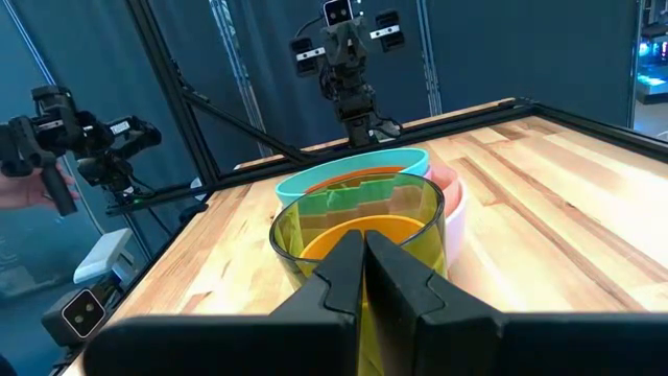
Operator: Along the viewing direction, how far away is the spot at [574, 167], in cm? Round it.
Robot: 47 cm
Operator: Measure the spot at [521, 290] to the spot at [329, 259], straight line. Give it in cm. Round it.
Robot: 28 cm
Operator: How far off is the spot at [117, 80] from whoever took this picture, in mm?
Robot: 1456 mm
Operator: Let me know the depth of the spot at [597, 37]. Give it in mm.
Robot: 1298 mm
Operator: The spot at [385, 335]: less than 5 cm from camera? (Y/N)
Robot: N
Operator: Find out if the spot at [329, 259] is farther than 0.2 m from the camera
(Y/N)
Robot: N
